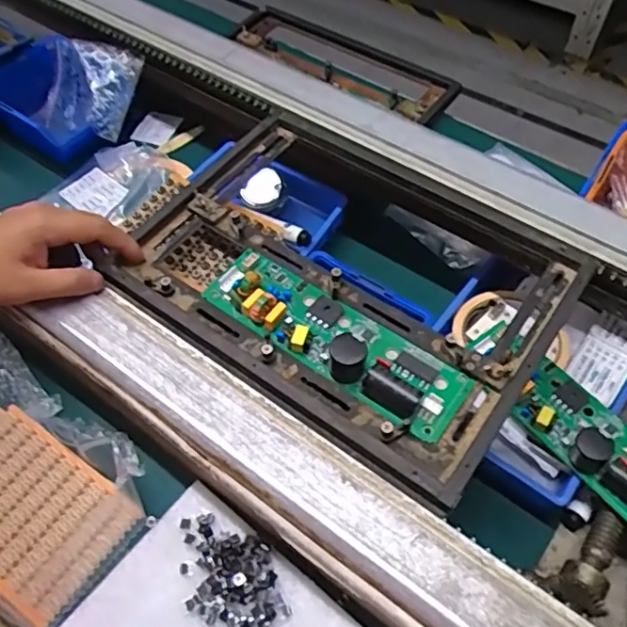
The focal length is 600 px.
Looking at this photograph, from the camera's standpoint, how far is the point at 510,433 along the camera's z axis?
46.3 cm

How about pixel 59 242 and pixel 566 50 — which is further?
pixel 566 50

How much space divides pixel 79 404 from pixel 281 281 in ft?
0.583

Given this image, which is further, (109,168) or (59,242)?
(109,168)

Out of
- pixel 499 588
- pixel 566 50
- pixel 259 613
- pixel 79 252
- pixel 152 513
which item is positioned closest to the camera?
pixel 499 588

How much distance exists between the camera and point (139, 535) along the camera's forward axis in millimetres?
394

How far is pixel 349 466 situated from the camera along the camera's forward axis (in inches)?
13.98

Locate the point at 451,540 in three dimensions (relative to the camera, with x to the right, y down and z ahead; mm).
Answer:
(76, 125, 332)

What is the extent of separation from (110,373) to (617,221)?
403mm

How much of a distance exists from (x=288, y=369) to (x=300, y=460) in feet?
0.225

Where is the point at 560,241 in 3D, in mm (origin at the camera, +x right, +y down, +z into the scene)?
(188, -55, 459)

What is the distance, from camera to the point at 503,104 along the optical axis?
5.609 ft

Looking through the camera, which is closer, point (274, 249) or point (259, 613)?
point (259, 613)

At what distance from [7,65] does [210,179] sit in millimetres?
418

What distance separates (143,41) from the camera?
627mm

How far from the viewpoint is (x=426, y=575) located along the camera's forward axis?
31.9cm

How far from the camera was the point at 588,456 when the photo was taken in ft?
1.340

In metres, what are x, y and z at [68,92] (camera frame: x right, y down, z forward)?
(-0.296, -0.267, 0.728)

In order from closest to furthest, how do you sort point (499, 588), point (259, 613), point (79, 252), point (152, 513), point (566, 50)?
point (499, 588)
point (259, 613)
point (152, 513)
point (79, 252)
point (566, 50)

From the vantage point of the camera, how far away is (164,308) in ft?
1.431

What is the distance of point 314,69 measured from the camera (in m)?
0.776

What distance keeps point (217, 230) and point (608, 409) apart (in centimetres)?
33.4

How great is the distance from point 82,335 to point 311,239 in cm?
22.8
